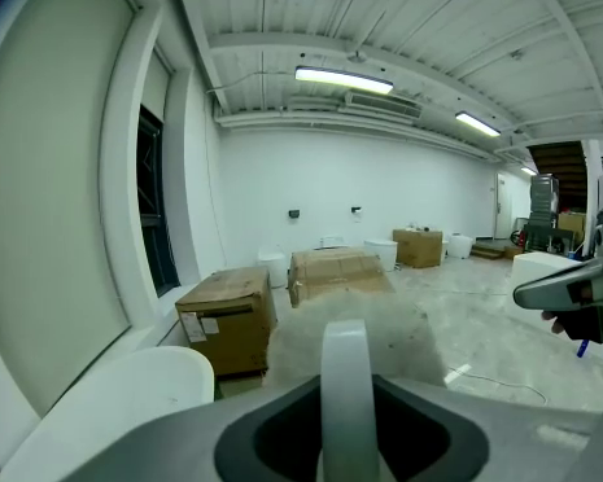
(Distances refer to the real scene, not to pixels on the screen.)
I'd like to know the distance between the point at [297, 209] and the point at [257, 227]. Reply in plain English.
68 centimeters
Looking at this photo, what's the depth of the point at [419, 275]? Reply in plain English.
Looks like 250 centimeters.
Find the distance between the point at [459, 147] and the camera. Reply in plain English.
318 centimeters, roughly.
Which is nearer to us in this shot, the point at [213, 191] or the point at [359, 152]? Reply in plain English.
The point at [213, 191], I think.
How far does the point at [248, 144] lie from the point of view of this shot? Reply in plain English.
Approximately 301 centimeters.
